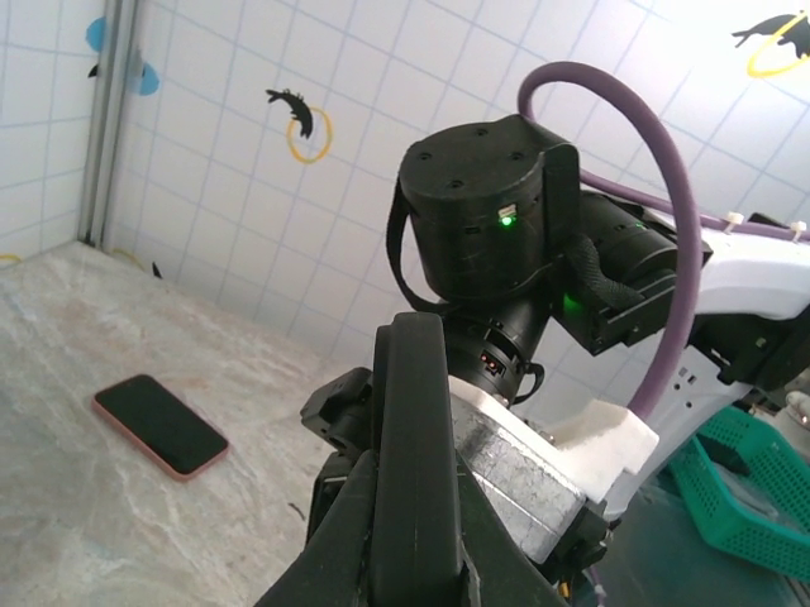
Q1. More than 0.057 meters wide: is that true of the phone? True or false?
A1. True

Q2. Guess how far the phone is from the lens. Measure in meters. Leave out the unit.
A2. 0.550

